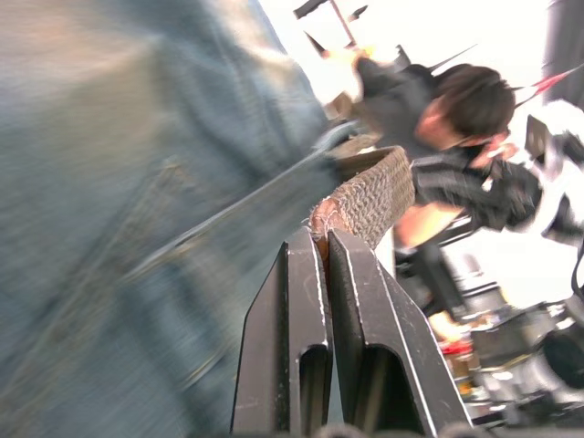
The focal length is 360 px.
Input: Of the person @ x=455, y=101 and the point at x=149, y=86, which sits deeper in the scene?
Output: The person @ x=455, y=101.
Input: Find which of the point at x=333, y=241 and the point at x=204, y=182 lies farther from the camera.
Output: The point at x=204, y=182.
Input: I'd like to know how much farther the point at x=209, y=206 is than the point at x=350, y=342 from where the camera is. A rough figure will do.
Output: Approx. 11 centimeters.
Input: Verify: the point at x=44, y=334 has smaller depth from the camera than the point at x=486, y=109.
Output: Yes.
Input: Please give distance of the point at x=486, y=109 from the person @ x=455, y=101. A rough figure will do.
Output: Approx. 8 centimeters.
Input: Estimate the true distance between the point at x=149, y=86 and the point at x=204, y=182. A rough figure will do.
Output: Approx. 5 centimeters.
